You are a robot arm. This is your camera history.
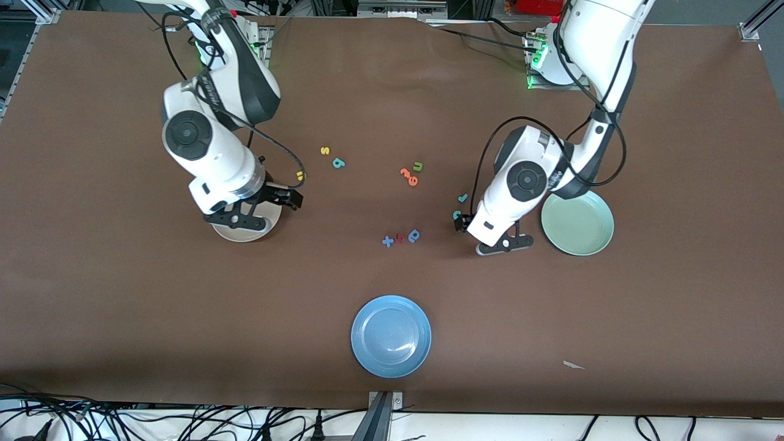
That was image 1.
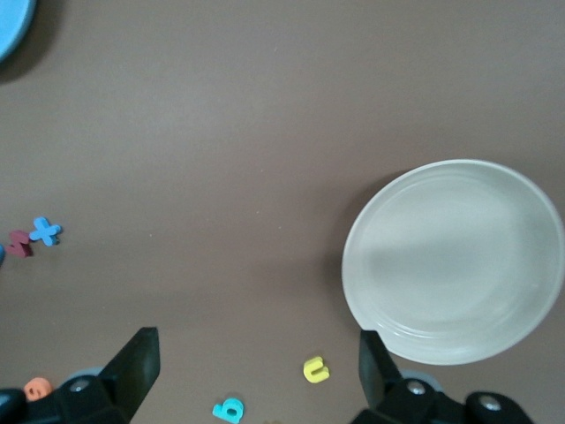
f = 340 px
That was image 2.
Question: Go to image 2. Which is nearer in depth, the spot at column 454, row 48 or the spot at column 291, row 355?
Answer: spot at column 454, row 48

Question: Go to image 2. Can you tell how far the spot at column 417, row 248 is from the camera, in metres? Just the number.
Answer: 0.329

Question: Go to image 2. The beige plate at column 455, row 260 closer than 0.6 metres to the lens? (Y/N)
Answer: Y.

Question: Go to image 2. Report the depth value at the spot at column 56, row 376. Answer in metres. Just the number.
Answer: 0.389

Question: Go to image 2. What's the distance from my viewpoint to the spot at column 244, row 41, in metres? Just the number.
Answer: 0.304

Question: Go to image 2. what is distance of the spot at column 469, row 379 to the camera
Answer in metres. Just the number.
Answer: 0.362

